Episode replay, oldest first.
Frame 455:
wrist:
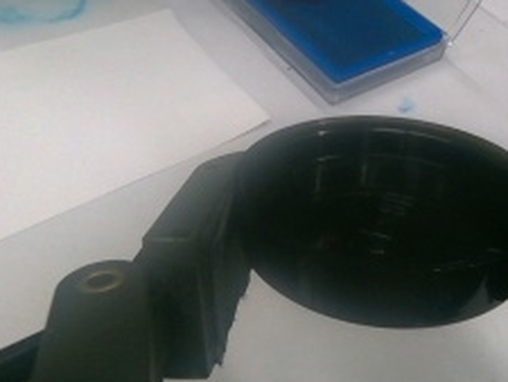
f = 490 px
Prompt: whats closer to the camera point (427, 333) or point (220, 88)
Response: Point (427, 333).

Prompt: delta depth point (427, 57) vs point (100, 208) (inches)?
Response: 2.5 in.

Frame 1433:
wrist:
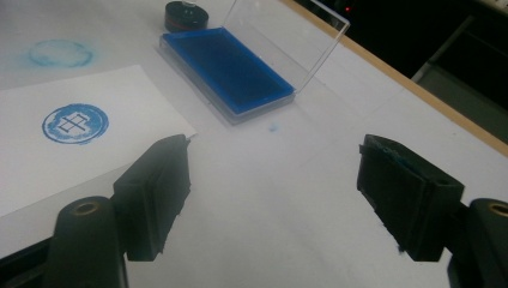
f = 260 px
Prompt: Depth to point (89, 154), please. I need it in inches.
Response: 7.2 in.

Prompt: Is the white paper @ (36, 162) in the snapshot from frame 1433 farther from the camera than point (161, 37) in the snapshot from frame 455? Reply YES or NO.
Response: NO.

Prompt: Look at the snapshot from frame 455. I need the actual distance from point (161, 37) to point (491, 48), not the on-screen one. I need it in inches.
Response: 7.9 in.

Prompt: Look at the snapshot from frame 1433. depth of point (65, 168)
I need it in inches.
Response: 6.8 in.

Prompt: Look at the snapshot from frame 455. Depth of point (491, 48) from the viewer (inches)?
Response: 11.4 in.

